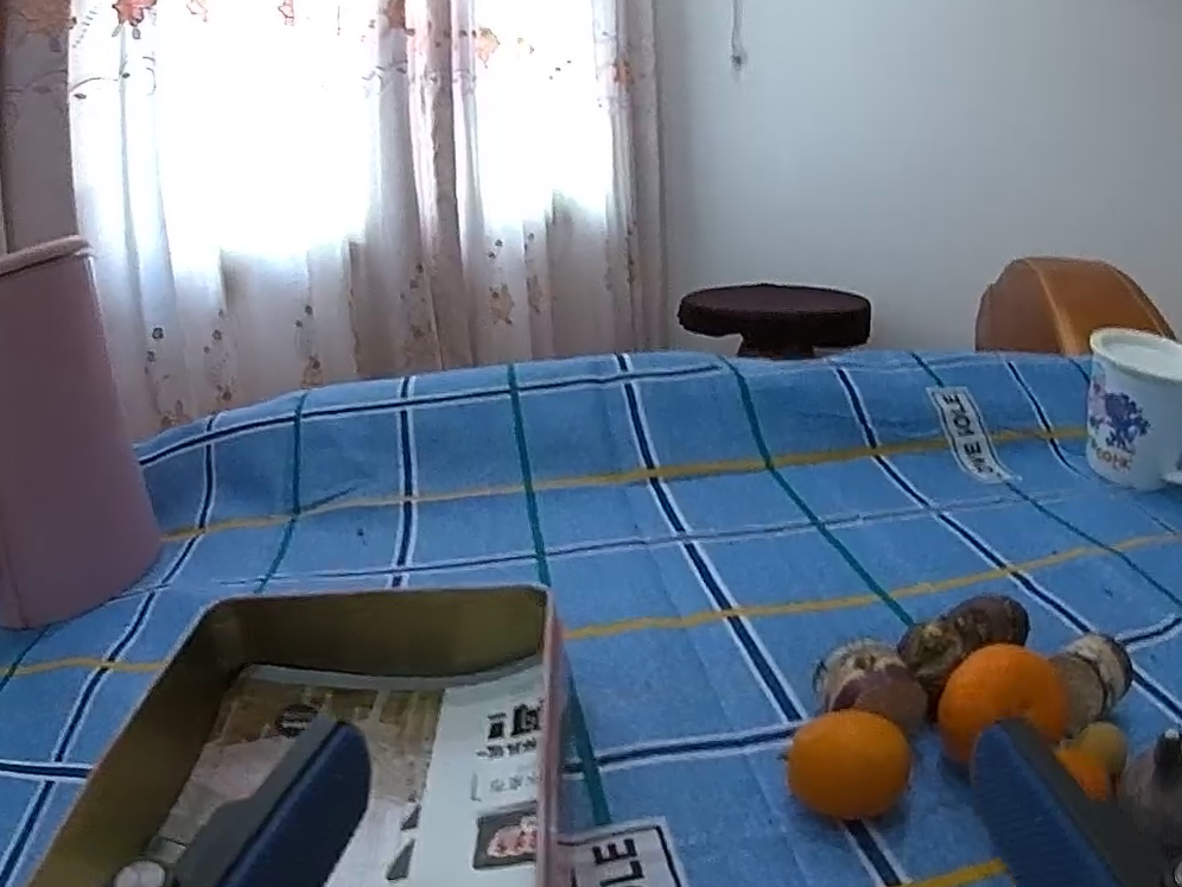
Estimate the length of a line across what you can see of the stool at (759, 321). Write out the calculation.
Physical size ≈ 58.5 cm
Edges: (678, 321), (870, 321)
Size in pixels = 870 - 678 = 192 px
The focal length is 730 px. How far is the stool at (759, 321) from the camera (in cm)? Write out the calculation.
Distance = focal length · physical size / size in pixels = 730 · 58.5 / 192 = 222.4 cm
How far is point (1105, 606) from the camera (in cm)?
30.9
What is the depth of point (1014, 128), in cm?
202.3
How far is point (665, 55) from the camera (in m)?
2.299
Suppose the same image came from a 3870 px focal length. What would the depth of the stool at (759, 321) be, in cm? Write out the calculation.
Distance = focal length · physical size / size in pixels = 3870 · 58.5 / 192 = 1179.1 cm
